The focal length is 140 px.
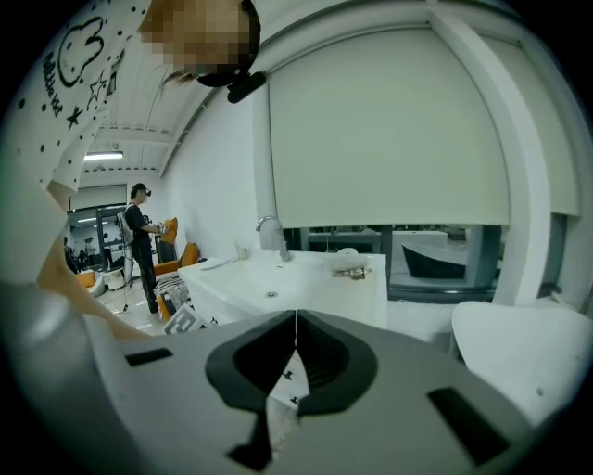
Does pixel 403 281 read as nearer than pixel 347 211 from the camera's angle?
No

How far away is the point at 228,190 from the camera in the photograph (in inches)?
42.08

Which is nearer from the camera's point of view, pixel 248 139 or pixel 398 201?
pixel 398 201

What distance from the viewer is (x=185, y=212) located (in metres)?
1.738

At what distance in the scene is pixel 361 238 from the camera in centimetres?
128.2

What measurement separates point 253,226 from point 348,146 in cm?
81.0

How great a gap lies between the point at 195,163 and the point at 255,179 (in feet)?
3.926

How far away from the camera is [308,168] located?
86.6cm

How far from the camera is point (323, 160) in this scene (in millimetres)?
801

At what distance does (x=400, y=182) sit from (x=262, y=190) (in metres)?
0.871

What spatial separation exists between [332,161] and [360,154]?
17.5cm

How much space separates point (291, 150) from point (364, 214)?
67.1cm

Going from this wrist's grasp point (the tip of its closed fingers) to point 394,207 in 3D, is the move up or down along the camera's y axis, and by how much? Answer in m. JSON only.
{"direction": "up", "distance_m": 0.219}

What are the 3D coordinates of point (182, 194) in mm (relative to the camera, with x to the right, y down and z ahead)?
(-1777, -677, 1732)

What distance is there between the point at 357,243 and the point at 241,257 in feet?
3.442

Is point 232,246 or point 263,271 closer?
point 263,271

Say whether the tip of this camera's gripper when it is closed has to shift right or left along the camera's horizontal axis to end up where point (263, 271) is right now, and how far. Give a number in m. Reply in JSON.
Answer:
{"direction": "left", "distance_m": 0.176}

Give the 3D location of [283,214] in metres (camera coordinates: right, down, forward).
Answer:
(-0.120, -0.178, 1.038)

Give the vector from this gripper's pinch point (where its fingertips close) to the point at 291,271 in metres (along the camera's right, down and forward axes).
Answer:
(-0.029, 0.105, 0.554)

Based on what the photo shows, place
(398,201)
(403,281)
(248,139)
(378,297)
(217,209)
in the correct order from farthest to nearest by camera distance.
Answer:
(217,209), (403,281), (248,139), (398,201), (378,297)

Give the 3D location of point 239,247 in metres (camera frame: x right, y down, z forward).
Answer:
(-0.399, 0.059, 0.896)

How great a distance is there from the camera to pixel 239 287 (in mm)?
525

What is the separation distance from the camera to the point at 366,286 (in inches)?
17.14

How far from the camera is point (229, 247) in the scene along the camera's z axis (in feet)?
3.874

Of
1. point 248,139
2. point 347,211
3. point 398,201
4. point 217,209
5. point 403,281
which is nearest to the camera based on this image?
point 398,201

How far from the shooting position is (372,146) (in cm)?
64.1

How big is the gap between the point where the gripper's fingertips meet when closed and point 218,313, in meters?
0.587
